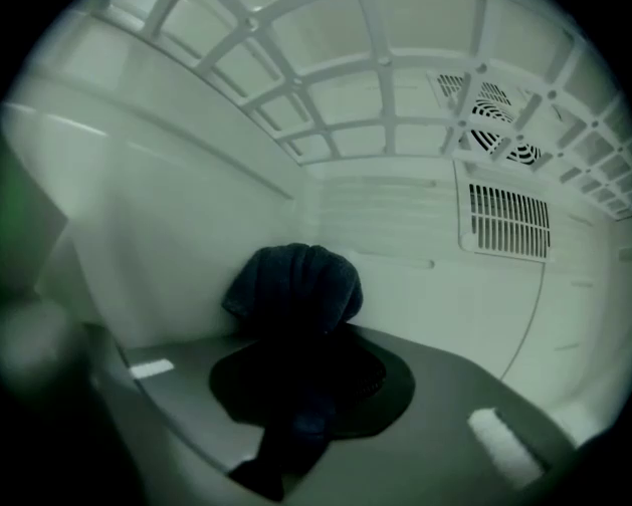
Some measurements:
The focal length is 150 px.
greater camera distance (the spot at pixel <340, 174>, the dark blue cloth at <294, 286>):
the spot at pixel <340, 174>
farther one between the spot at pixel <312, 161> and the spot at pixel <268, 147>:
the spot at pixel <312, 161>
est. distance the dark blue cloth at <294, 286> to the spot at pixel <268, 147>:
9 cm
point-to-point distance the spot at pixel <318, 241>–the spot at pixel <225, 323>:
9 cm
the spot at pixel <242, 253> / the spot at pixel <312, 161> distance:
8 cm
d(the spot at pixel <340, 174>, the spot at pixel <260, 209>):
8 cm
